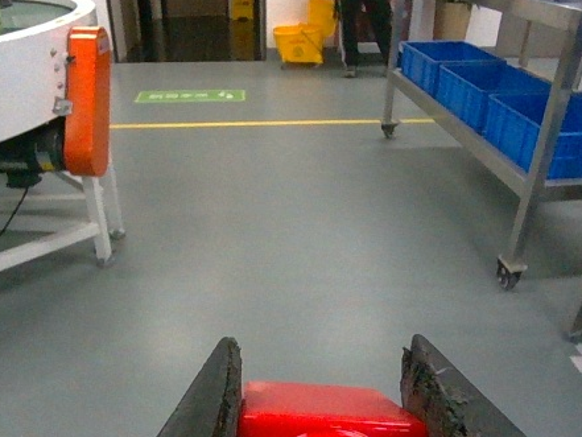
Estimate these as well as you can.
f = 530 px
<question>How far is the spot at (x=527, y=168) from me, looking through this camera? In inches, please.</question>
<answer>Roughly 69.7 inches.</answer>
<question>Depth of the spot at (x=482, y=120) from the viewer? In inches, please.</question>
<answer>Roughly 81.3 inches.</answer>
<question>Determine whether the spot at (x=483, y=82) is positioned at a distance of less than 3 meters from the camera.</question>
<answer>Yes.</answer>
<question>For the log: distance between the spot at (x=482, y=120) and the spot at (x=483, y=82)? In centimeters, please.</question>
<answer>Roughly 51.7 centimeters.</answer>
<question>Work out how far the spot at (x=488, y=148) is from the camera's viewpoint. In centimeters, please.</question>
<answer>Roughly 195.2 centimeters.</answer>
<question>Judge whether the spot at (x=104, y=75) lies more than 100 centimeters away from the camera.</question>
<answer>Yes.</answer>
